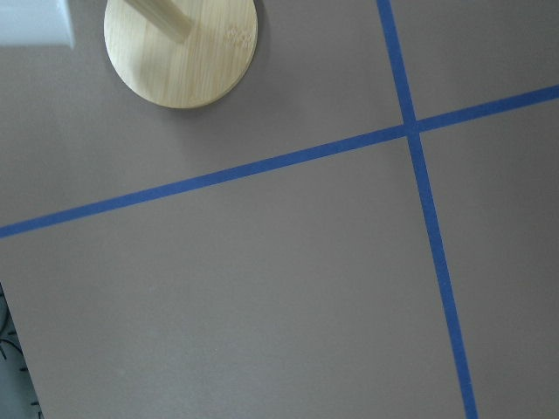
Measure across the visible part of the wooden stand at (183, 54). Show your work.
Real span ≈ 12.1 cm
Edge pixels: (108, 54), (252, 54)
Span in pixels = 252 - 108 = 144 px
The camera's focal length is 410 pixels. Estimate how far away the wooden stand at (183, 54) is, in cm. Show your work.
Distance from the camera = focal length · real span / span in pixels = 410 · 12.1 / 144 = 34.5 cm
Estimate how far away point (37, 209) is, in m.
0.373
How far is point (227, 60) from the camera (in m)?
0.327
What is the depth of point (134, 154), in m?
0.357
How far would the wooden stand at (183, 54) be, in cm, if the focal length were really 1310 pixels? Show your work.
Distance from the camera = focal length · real span / span in pixels = 1310 · 12.1 / 144 = 110.1 cm
